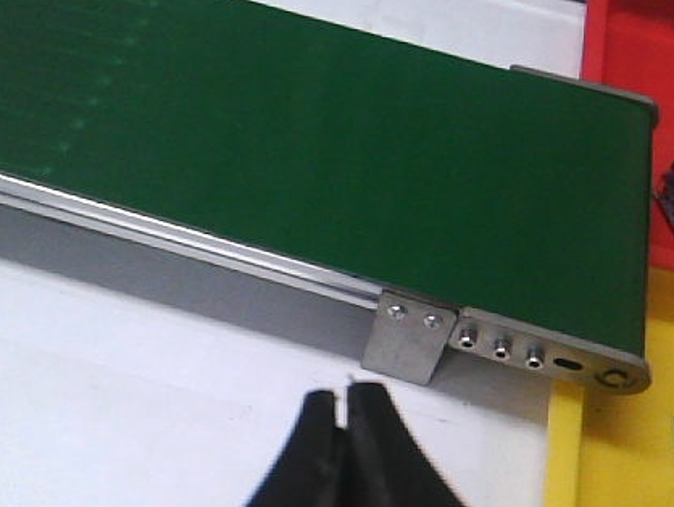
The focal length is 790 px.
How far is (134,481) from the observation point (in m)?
0.349

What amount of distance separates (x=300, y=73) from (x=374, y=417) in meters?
0.316

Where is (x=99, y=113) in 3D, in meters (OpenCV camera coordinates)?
(-0.111, -0.065, 0.369)

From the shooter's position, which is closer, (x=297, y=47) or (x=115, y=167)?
(x=115, y=167)

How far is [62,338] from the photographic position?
1.257 feet

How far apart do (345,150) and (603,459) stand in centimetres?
18.7

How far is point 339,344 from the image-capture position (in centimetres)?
39.6

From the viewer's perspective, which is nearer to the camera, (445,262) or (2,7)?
(445,262)

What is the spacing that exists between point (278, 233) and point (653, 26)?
35.0cm

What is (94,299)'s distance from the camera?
39.7 centimetres

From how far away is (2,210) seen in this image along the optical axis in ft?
1.378

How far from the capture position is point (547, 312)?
332mm

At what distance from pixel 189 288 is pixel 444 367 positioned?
135 millimetres

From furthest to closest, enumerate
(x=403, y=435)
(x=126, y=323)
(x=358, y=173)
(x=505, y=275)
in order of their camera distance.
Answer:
(x=126, y=323)
(x=358, y=173)
(x=505, y=275)
(x=403, y=435)

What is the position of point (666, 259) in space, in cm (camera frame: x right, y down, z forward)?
(16.7, 0.3, 40.0)

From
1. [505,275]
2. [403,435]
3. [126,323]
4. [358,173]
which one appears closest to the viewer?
[403,435]

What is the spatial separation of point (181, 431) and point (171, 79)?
0.550ft

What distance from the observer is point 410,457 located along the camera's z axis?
0.300ft

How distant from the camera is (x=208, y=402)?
0.372 m

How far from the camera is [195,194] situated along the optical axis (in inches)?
13.74

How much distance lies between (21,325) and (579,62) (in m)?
0.380

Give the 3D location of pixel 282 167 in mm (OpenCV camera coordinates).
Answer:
(-25, -40, 362)
